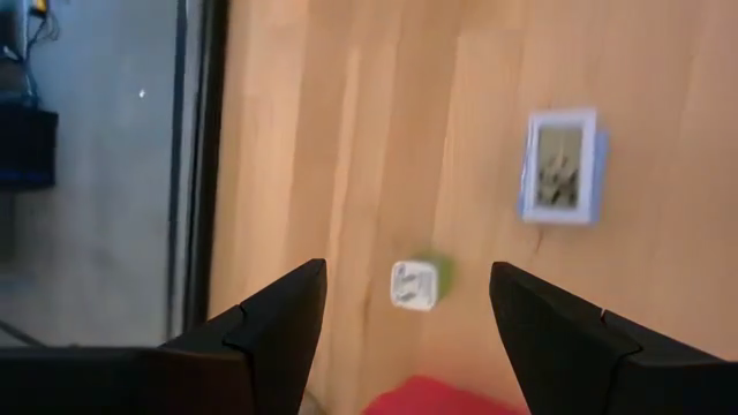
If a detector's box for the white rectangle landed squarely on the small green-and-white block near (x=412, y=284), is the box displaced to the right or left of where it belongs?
left
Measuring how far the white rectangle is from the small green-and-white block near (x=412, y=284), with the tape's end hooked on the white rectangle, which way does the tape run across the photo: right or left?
left
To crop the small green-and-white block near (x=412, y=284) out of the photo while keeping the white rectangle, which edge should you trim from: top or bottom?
bottom
